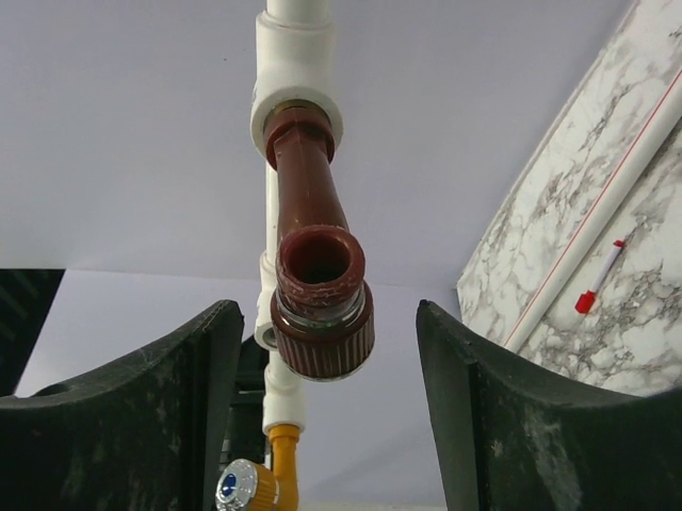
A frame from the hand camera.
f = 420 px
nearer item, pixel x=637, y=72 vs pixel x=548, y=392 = pixel x=548, y=392
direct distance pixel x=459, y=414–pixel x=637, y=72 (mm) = 552
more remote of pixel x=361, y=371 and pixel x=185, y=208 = pixel x=361, y=371
